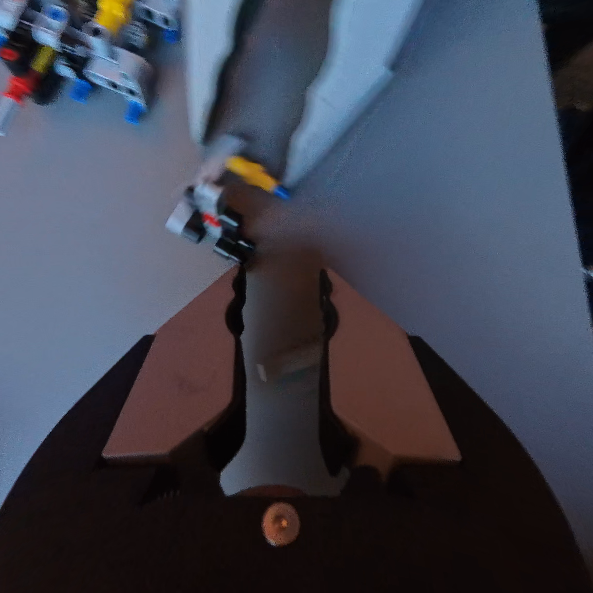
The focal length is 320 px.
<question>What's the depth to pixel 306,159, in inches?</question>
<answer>About 6 in from the camera.</answer>
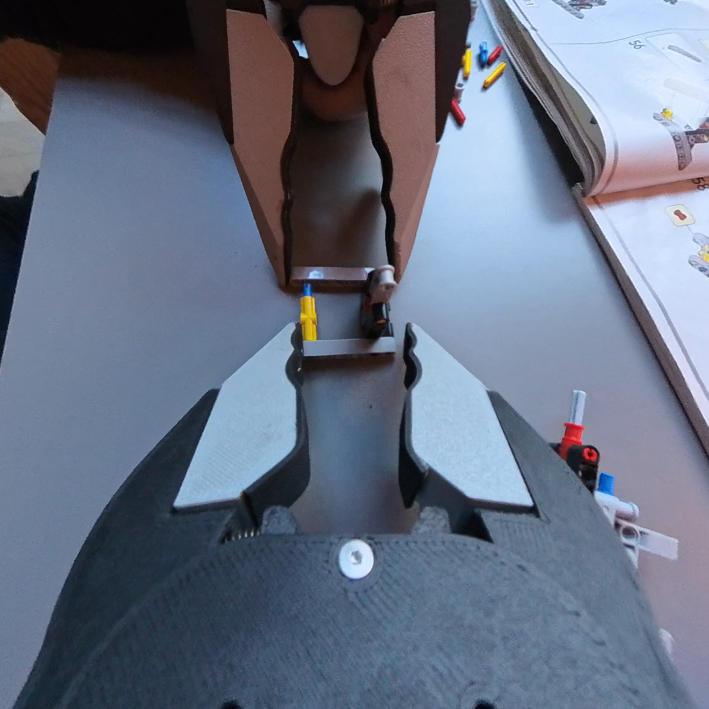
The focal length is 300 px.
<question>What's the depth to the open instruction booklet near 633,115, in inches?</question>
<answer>About 7 in from the camera.</answer>
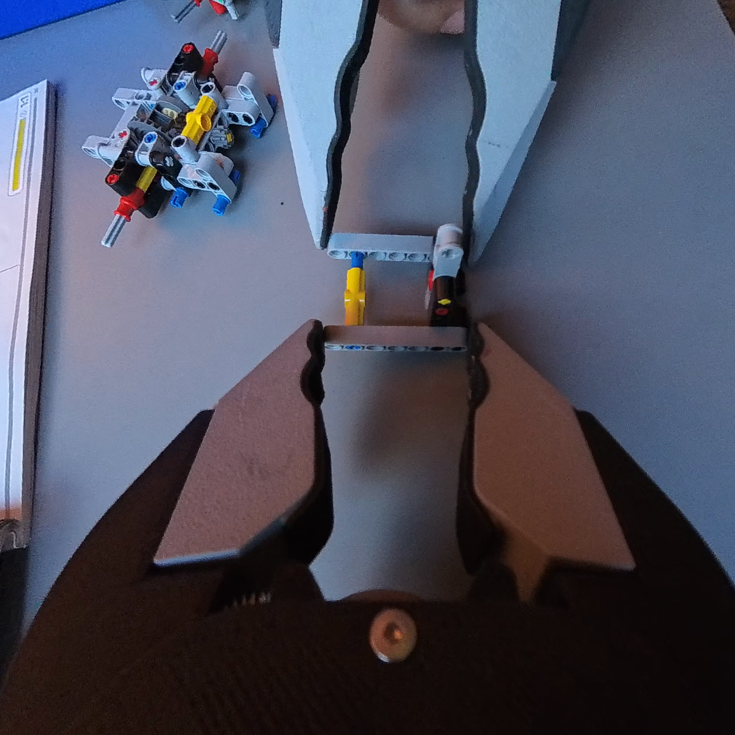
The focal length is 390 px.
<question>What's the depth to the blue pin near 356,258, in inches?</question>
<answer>About 6 in from the camera.</answer>
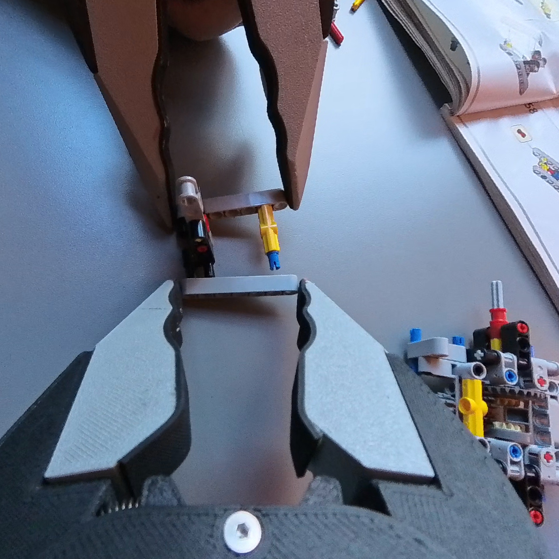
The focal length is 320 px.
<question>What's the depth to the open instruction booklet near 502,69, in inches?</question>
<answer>About 9 in from the camera.</answer>
